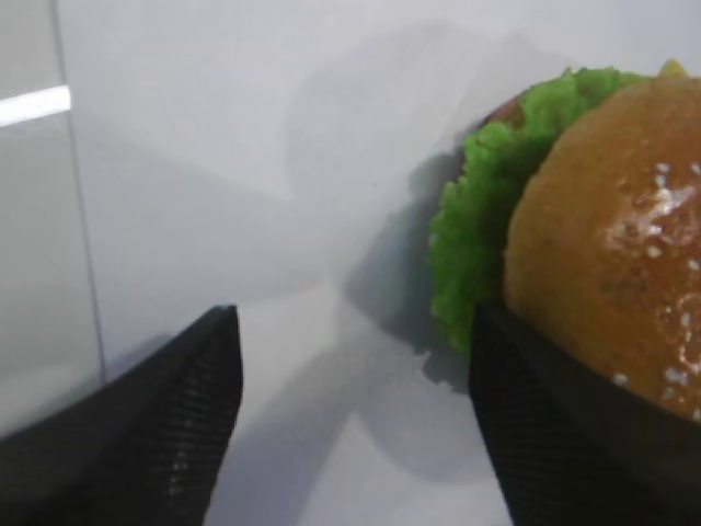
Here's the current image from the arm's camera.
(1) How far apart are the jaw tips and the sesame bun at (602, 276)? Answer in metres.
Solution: 0.054 m.
